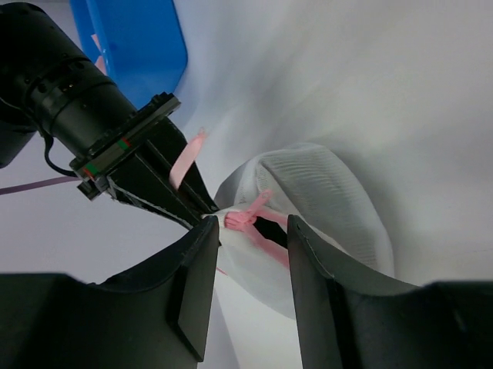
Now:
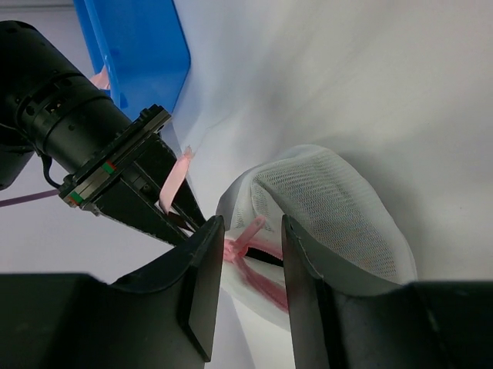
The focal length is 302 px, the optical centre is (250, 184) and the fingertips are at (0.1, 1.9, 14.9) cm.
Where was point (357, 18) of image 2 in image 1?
[355, 23]
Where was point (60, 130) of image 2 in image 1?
[70, 110]
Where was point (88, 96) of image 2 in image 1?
[97, 80]
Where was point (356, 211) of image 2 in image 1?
[347, 204]
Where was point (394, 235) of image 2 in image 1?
[378, 230]
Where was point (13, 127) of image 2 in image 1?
[18, 106]
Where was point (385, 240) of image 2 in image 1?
[373, 234]
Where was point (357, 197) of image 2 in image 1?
[348, 192]
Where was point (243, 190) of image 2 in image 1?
[248, 171]
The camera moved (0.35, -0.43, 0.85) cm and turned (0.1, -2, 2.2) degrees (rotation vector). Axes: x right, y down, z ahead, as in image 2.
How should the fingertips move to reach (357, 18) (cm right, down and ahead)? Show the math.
Match in image 1: (355, 23)
Lens distortion: small
Corrected for the turn = (355, 23) rotated by (-0.1, 2, -2.2) degrees = (360, 18)
Disparity in x = 360 - 357 = 3 px, too small to triangulate
Depth by eye ~ 18.8 cm
Right of the camera ~ 6.8 cm
Down from the camera ~ -10.5 cm
Offset = (right, down, depth) - fingertips = (6.8, -10.5, 18.8) - (0.1, 1.9, 14.9) = (6.7, -12.4, 3.9) cm
Between the fingers? no
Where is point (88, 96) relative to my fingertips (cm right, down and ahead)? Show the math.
Match in image 1: (97, 80)
Lens distortion: too large to triangulate
Depth by eye ~ 19.6 cm
Right of the camera = (x - centre x) * depth / focal length = (88 - 250) * 19.6 / 302 = -10.5 cm
Down from the camera = (y - centre y) * depth / focal length = (96 - 184) * 19.6 / 302 = -5.7 cm
Offset = (right, down, depth) - fingertips = (-10.5, -5.7, 19.6) - (0.1, 1.9, 14.9) = (-10.6, -7.6, 4.7) cm
Between the fingers? no
